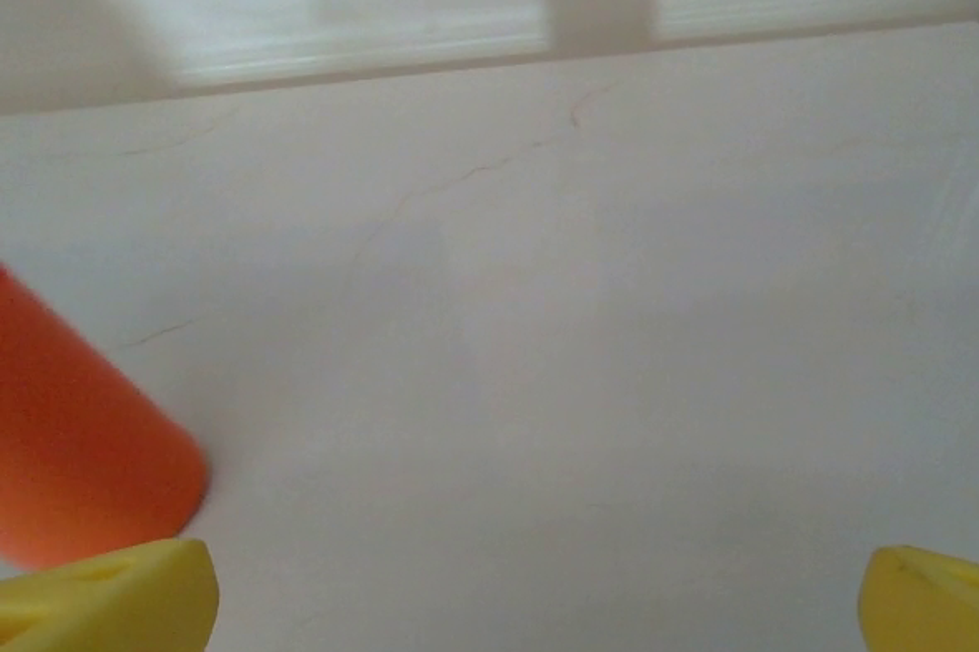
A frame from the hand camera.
[request] Should you shift left or right to be lined up with the orange cap?
[A] right
[B] left
[reply] [B]
[request] Along the gripper's forward direction, how far do the fingertips have left to the orange cap?
[A] 6.8 centimetres
[B] 18.0 centimetres
[C] 11.1 centimetres
[D] 4.2 centimetres
[reply] [A]
